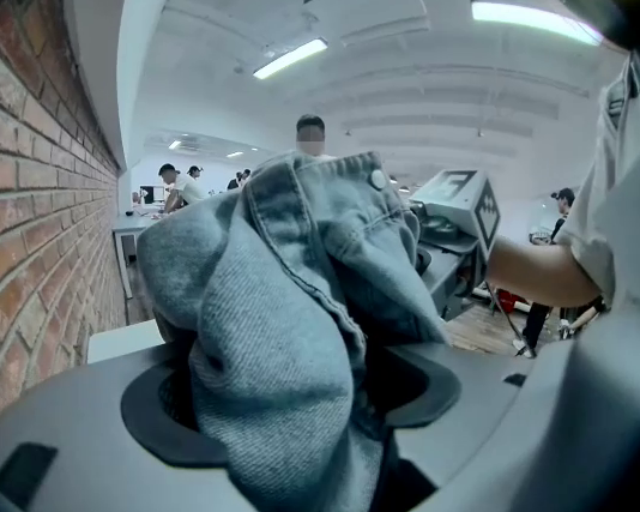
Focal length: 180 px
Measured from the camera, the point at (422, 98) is 2.637 m away.
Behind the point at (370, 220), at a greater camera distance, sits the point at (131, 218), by 1.244 m.
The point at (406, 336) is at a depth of 0.089 m.
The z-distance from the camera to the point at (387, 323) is 0.089 m.
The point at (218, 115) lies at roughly 2.240 m from the camera.
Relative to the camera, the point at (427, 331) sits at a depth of 0.085 m.
